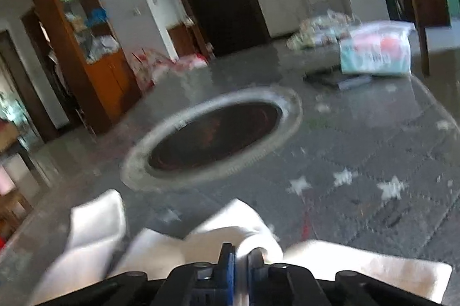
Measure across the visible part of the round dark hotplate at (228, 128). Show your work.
Real span ≈ 22.5 cm
Edges: (150, 166), (277, 106)
Apparent span = sqrt((277 - 150)^2 + (166 - 106)^2) = 140 px
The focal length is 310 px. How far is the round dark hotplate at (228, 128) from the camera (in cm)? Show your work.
Depth = focal length * real span / apparent span = 310 * 22.5 / 140 = 49.8 cm
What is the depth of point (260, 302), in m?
0.095
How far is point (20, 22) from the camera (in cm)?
337.5
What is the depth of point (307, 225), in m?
0.255
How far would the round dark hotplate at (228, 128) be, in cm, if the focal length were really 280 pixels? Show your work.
Depth = focal length * real span / apparent span = 280 * 22.5 / 140 = 45.0 cm
